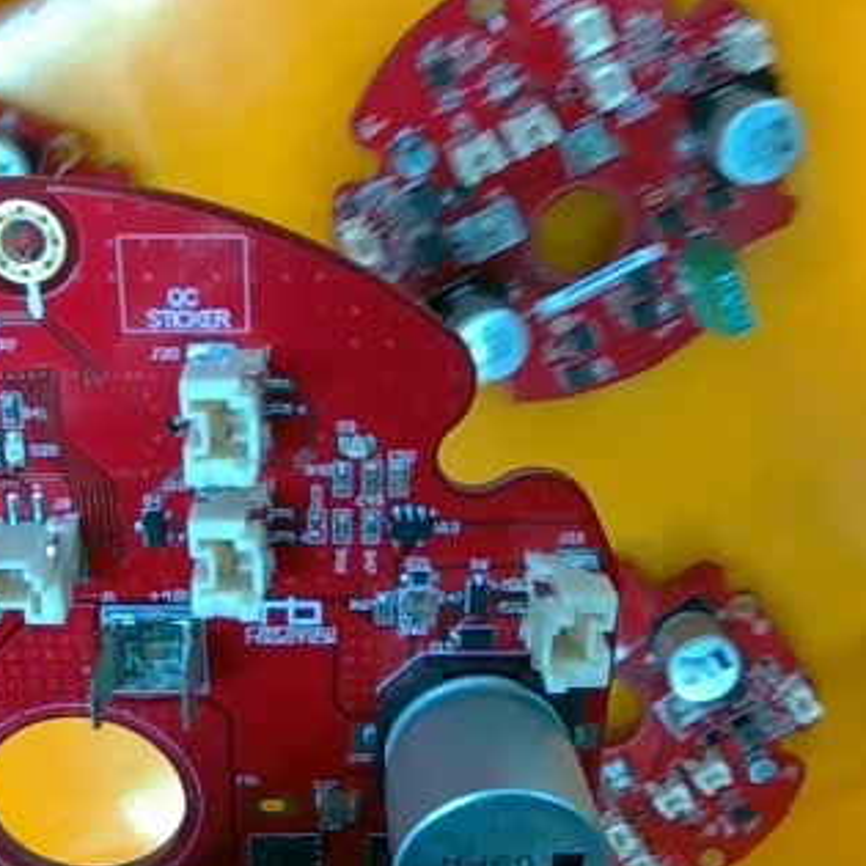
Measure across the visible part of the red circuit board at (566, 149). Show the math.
Physical span ~ 8.5 cm
Edge pixels: (417, 24), (744, 298)
Span in pixels = sqrt((744 - 417)**2 + (298 - 24)**2) = 427 px
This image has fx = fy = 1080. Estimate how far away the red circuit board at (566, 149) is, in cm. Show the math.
Distance from the camera = focal length * physical span / span in pixels = 1080 * 8.5 / 427 = 21.5 cm
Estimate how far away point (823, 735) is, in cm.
27.7
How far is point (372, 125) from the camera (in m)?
0.207
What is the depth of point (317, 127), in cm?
21.9
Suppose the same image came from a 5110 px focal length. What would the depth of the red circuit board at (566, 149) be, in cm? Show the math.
Distance from the camera = focal length * physical span / span in pixels = 5110 * 8.5 / 427 = 101.7 cm
